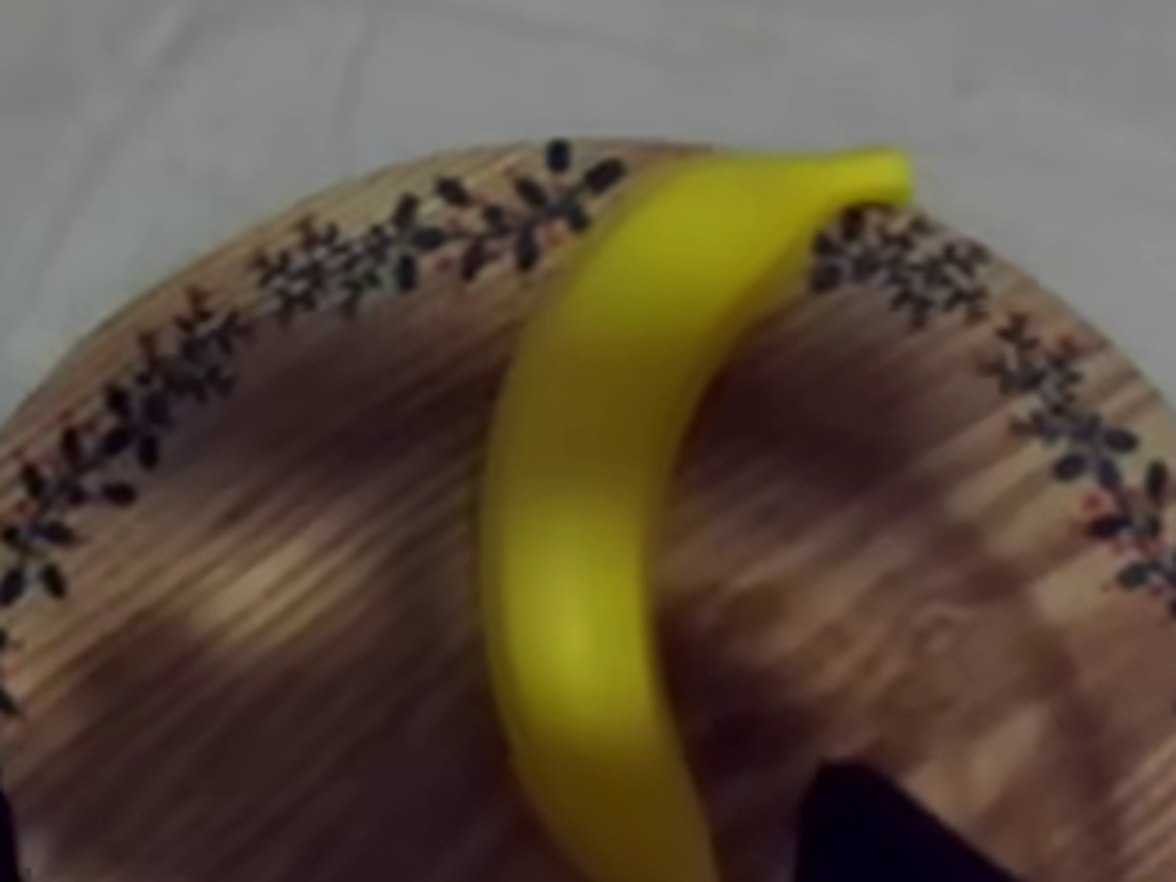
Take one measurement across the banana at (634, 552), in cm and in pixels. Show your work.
True size ≈ 12.8 cm
Opposite edges: (558, 841), (741, 154)
Apparent size = √((741 - 558)² + (841 - 154)²) = 711 px
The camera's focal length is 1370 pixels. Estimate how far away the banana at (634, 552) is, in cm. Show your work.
Depth = focal length · true size / apparent size = 1370 · 12.8 / 711 = 24.7 cm
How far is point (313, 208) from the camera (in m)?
0.268
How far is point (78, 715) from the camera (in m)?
0.265
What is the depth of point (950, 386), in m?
0.252
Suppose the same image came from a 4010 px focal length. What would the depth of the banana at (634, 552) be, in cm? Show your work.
Depth = focal length · true size / apparent size = 4010 · 12.8 / 711 = 72.2 cm
